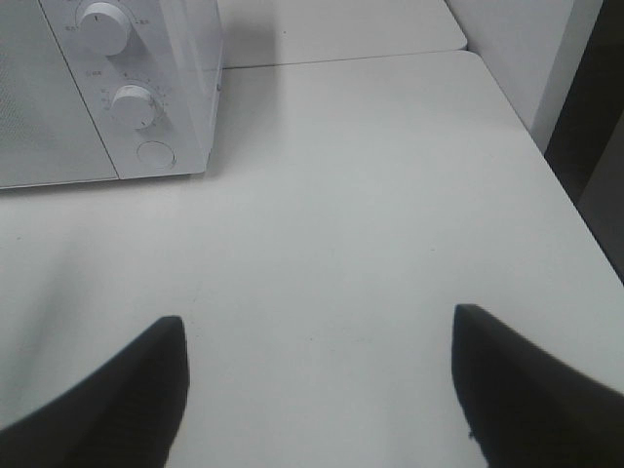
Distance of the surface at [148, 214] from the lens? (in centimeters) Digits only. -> 48.6
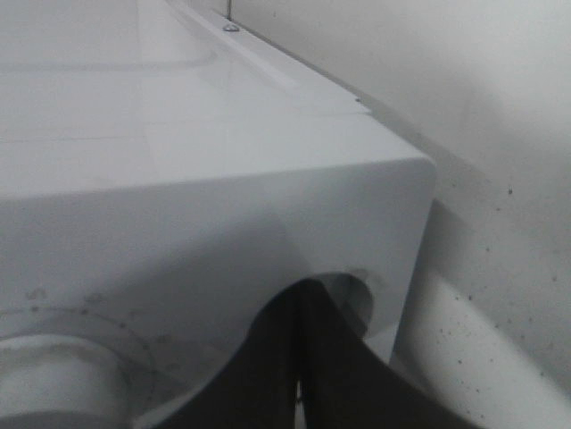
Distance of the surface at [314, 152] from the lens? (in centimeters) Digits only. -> 9.5
